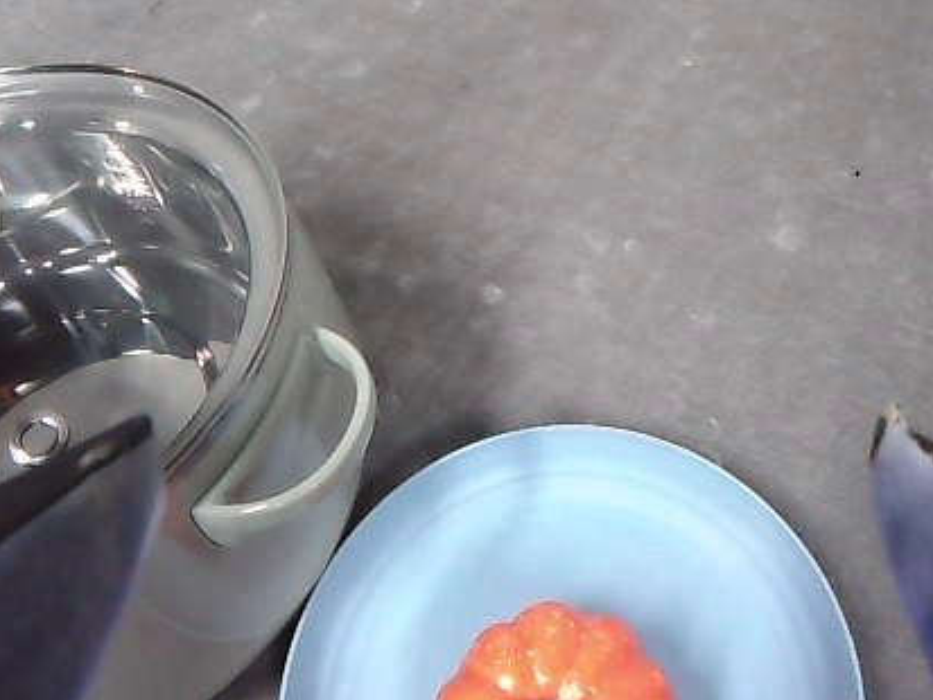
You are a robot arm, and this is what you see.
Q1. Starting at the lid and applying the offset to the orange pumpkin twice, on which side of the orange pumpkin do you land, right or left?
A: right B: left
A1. A: right

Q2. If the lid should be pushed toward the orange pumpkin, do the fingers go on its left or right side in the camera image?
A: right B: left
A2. B: left

